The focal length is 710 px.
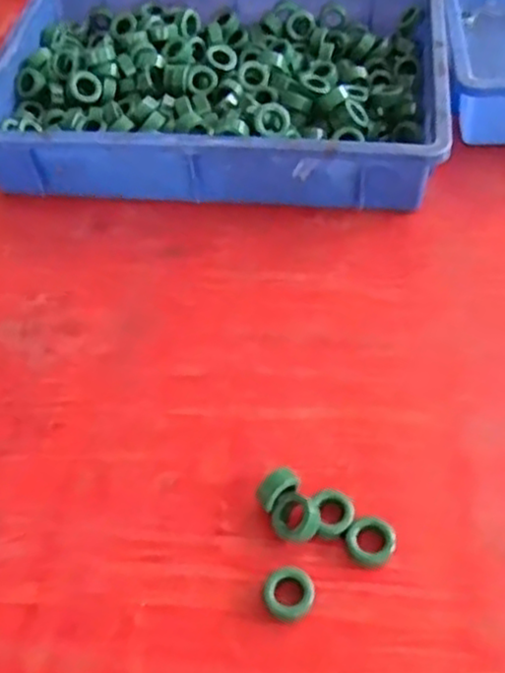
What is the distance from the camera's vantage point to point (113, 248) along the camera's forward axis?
2.144 feet

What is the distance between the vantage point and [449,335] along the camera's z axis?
56.3 centimetres

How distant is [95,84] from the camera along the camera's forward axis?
0.711 meters

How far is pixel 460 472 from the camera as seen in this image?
483 mm

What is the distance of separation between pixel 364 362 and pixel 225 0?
1.540 feet

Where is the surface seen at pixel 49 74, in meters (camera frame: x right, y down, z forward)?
(-0.201, -0.260, 0.721)

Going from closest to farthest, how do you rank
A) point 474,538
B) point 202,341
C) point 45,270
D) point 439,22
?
point 474,538, point 202,341, point 45,270, point 439,22

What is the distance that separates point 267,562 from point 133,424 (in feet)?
0.474

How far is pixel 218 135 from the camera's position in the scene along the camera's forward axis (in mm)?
616

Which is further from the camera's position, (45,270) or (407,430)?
(45,270)

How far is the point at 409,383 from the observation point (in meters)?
0.537

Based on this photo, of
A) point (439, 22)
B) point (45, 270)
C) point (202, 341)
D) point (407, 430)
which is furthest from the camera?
point (439, 22)

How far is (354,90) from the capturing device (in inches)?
26.86

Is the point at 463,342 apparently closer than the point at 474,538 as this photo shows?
No

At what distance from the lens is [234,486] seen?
1.595 ft

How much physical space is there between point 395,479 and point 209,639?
0.161m

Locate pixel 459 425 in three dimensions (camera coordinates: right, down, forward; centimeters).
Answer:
(14.7, 6.4, 50.7)

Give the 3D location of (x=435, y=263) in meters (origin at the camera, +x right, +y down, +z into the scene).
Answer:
(0.156, -0.062, 0.612)

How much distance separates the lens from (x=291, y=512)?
0.461 meters

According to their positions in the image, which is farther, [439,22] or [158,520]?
[439,22]

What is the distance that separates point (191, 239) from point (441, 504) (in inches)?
12.90

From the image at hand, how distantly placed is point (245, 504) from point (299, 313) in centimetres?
17.8

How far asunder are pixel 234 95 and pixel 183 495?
392 mm
